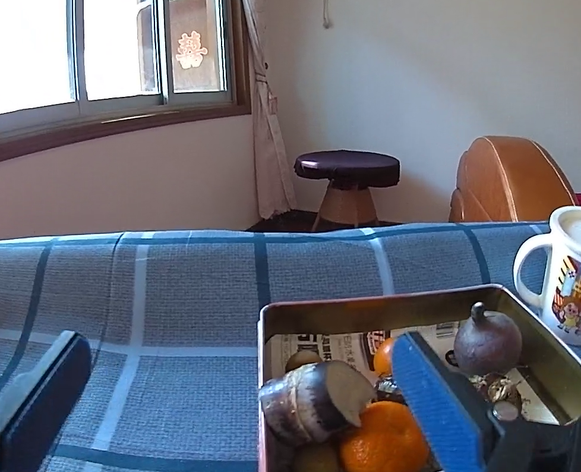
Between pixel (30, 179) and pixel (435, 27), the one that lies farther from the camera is pixel (435, 27).
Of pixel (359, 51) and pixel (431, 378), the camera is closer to pixel (431, 378).
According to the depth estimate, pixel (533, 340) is 21.8 cm from the camera.
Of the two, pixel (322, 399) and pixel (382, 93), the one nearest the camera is pixel (322, 399).
